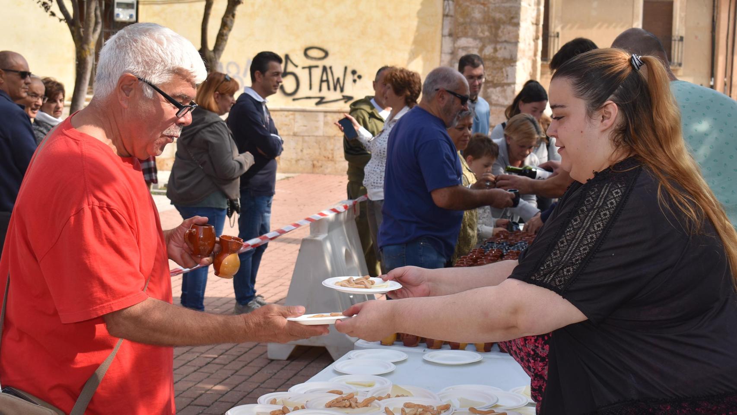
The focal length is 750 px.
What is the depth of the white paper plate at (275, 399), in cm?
307.4
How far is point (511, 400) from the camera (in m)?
3.07
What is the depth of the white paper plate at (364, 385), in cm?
328.3
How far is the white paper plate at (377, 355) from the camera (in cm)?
373.6
